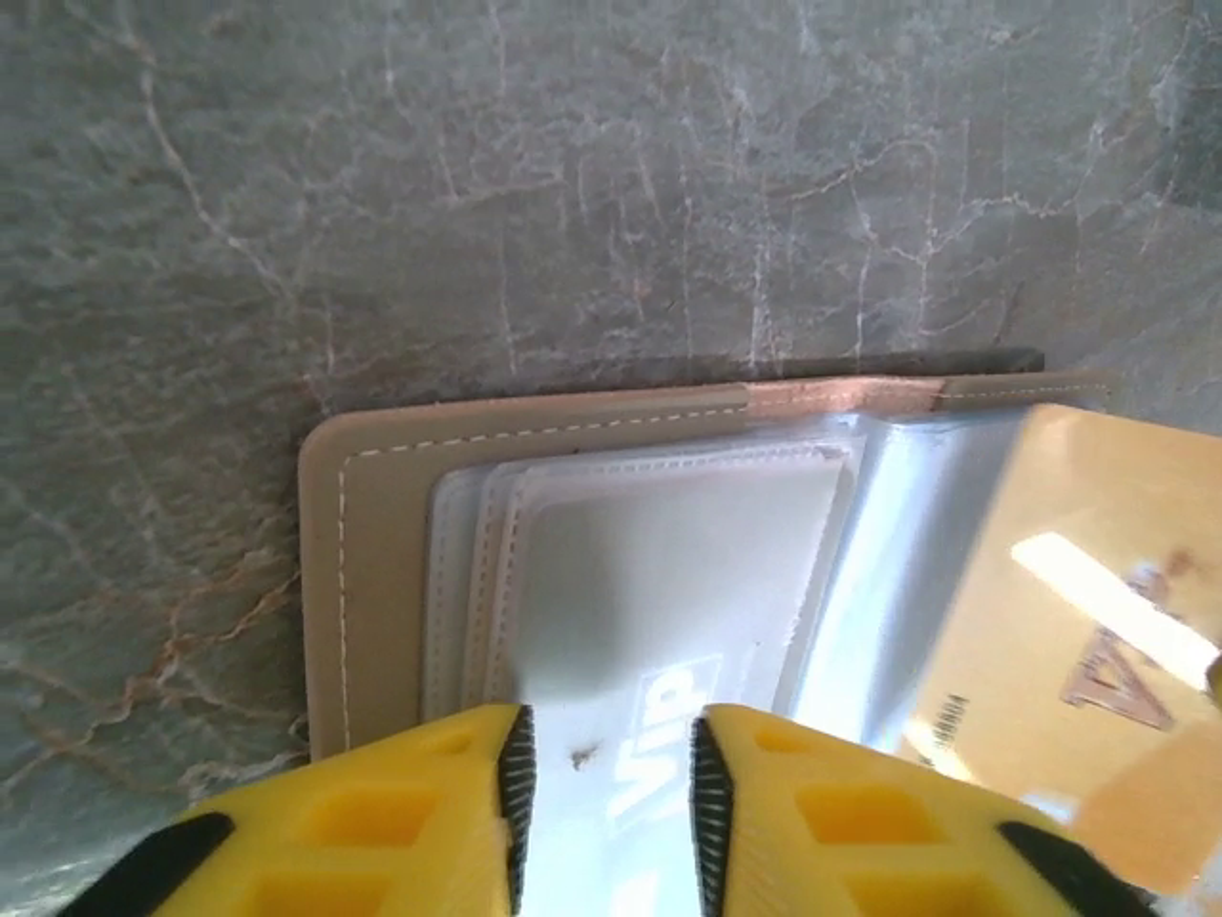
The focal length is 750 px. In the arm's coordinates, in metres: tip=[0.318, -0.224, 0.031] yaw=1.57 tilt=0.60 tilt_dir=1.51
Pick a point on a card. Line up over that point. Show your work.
Card: pixel (1070, 575)
Spot straight below the gripper: (583, 705)
Gap right in the picture ≈ 0.077 m
Gap up in the picture ≈ 0.001 m
Picture right, in the arm's axes = (cos(yaw), sin(yaw)) = (cos(1.57), sin(1.57)) = (0.001, 1.000)
Picture up, in the arm's axes = (-sin(yaw), cos(yaw)) = (-1.000, 0.001)
Move = gap right * picture right + gap up * picture up = 0.077 * (0.001, 1.000) + 0.001 * (-1.000, 0.001) = (-0.001, 0.077) m
Target = tip + move = (0.318, -0.224) + (-0.001, 0.077) = (0.317, -0.147) m
Distance to move = sqrt((-0.001)^2 + 0.077^2) = 0.077 m
Lined up already (within 0.02 m)? 0.077 >= 0.02, so no
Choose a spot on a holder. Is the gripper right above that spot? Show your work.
Holder: pixel (365, 575)
Spot straight below the gripper: (583, 705)
Gap right in the picture ≈ -0.022 m
Gap up in the picture ≈ 0.026 m
Picture right, in the arm's axes = (cos(yaw), sin(yaw)) = (cos(1.57), sin(1.57)) = (0.001, 1.000)
Picture up, in the arm's axes = (-sin(yaw), cos(yaw)) = (-1.000, 0.001)
Move = gap right * picture right + gap up * picture up = -0.022 * (0.001, 1.000) + 0.026 * (-1.000, 0.001) = (-0.026, -0.022) m
Target = tip + move = (0.318, -0.224) + (-0.026, -0.022) = (0.292, -0.246) m
Distance to move = sqrt((-0.026)^2 + (-0.022)^2) = 0.034 m
Lined up (within 0.02 m)? 0.034 >= 0.02, so no
